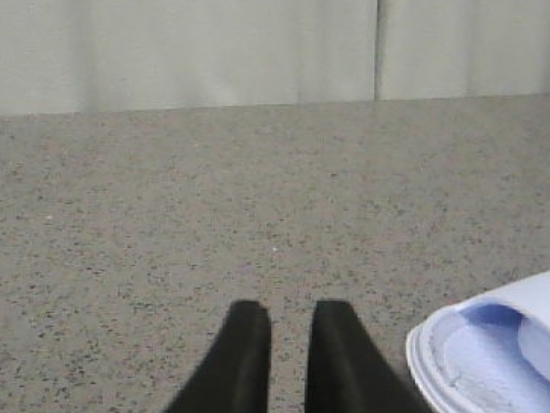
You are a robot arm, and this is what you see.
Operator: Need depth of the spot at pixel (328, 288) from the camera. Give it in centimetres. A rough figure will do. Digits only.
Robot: 39
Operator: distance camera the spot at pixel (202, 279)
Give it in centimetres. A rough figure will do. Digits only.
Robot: 39
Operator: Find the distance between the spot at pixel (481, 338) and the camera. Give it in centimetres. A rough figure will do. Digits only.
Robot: 31
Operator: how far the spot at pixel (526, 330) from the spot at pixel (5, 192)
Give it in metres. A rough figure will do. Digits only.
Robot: 0.32
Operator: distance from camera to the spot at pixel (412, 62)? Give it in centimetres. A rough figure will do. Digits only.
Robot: 66
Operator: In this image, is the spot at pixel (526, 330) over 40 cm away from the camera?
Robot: No.
